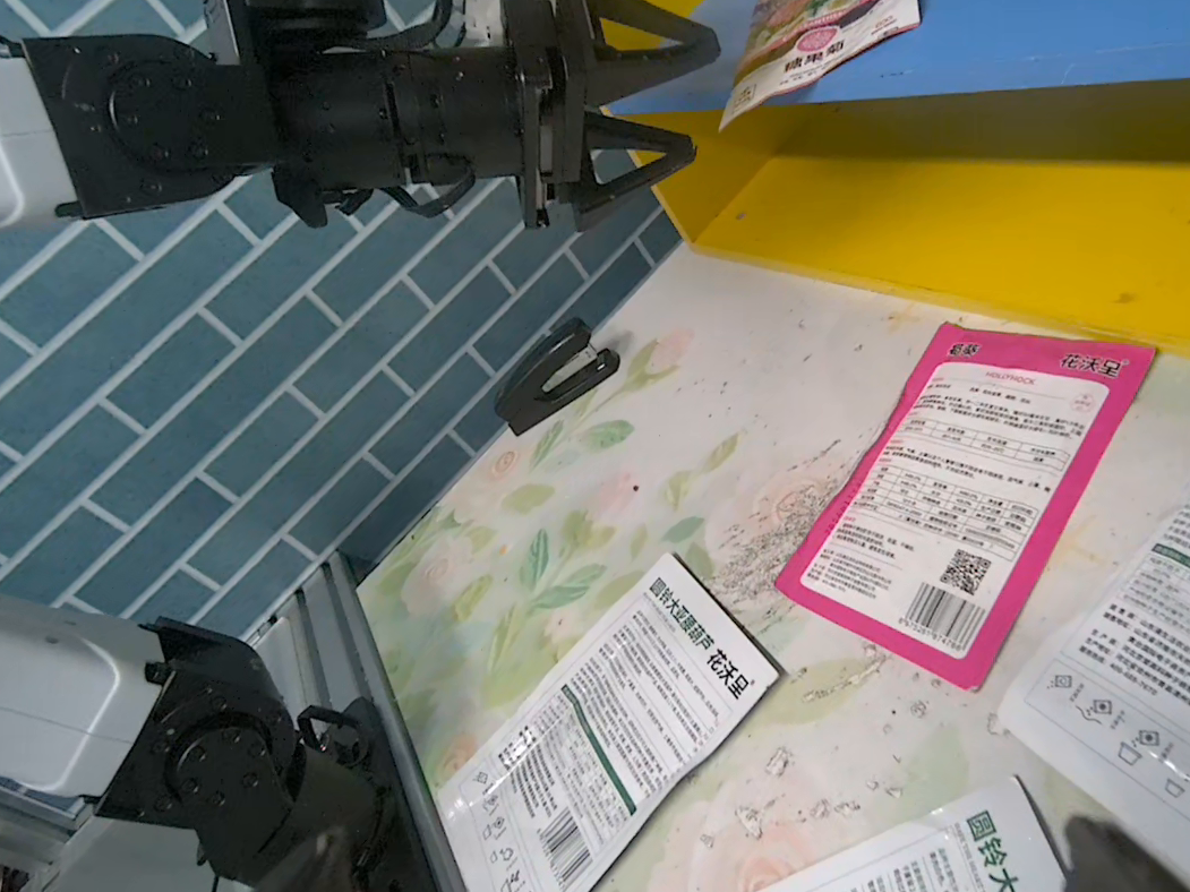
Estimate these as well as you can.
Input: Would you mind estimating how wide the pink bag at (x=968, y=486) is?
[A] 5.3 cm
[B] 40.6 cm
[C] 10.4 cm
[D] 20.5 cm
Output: [C]
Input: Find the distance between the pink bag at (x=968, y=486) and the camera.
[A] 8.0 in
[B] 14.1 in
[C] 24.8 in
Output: [B]
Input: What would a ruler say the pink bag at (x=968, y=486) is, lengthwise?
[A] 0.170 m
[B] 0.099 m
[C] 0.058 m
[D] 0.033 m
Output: [A]
